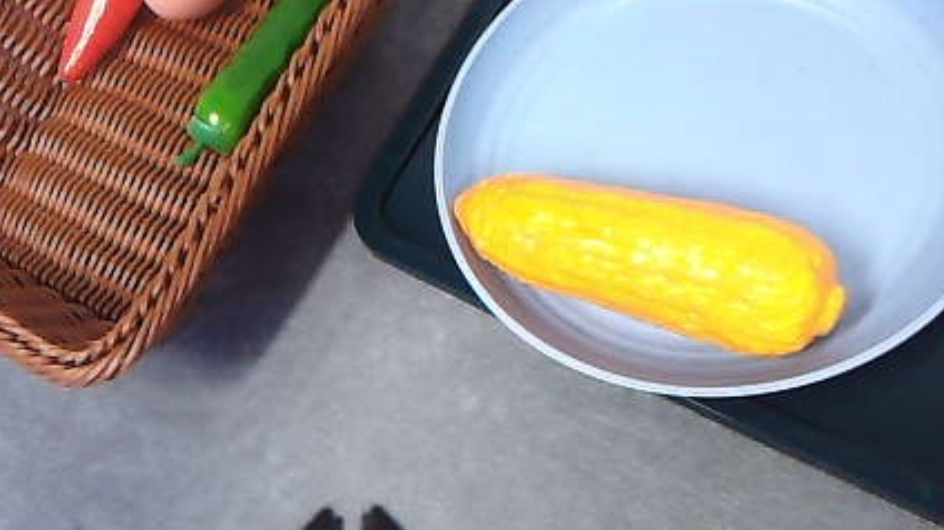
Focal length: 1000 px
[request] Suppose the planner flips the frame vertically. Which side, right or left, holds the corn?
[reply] right
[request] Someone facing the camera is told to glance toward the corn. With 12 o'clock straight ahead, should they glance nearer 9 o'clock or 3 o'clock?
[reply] 9 o'clock
